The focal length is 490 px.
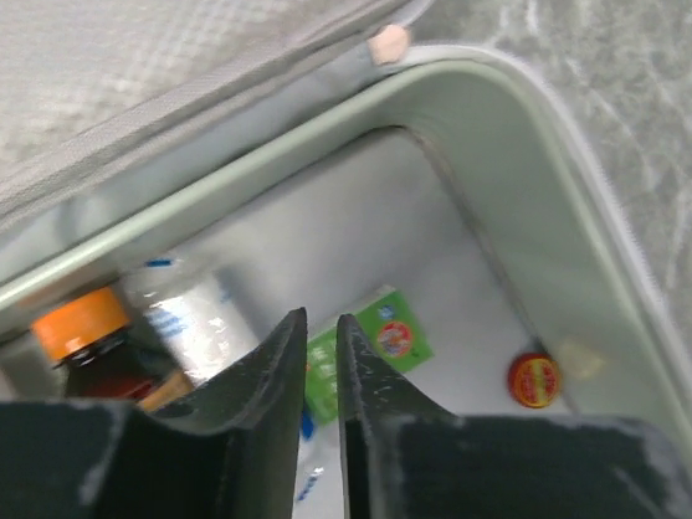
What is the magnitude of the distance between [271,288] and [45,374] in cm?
9.3

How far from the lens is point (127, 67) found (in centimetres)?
11.8

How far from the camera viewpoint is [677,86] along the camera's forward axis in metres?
0.264

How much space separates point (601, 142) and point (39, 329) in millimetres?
269

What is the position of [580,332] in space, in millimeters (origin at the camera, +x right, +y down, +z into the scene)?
(96, 30, 199)

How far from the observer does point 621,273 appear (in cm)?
16.4

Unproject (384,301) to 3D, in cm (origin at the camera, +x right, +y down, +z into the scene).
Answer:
(1.6, 1.7, 20.4)

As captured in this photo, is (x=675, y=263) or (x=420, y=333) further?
(x=675, y=263)

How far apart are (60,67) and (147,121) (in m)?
0.026

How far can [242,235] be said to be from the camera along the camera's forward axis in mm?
207

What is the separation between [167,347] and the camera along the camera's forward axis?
17.8cm

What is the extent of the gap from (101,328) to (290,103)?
0.102 metres

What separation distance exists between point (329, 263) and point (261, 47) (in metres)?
0.109

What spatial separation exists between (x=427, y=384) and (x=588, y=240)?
0.328ft

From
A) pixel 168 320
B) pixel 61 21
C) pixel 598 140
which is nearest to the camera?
pixel 61 21

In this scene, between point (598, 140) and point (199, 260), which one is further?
point (598, 140)

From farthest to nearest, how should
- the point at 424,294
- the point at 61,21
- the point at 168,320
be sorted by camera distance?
the point at 424,294
the point at 168,320
the point at 61,21

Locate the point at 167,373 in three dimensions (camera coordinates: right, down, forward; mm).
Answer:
(-65, 41, 174)

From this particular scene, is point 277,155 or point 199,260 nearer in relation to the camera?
point 277,155

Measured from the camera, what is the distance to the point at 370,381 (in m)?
0.091

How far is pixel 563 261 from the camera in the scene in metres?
0.184

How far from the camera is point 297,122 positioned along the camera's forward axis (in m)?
0.142

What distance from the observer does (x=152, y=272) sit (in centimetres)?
18.1
